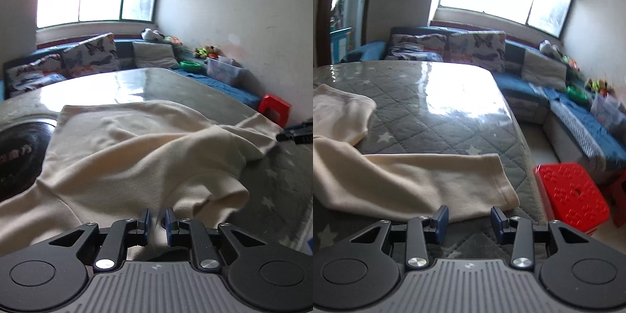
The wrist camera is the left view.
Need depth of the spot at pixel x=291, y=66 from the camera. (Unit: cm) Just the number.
132.0
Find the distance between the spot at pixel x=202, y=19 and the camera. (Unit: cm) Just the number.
189.5
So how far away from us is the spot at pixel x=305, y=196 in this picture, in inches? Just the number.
8.3
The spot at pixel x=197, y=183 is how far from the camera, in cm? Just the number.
18.3
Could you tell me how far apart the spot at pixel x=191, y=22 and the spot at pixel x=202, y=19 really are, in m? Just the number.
0.211
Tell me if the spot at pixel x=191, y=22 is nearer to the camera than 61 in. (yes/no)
no
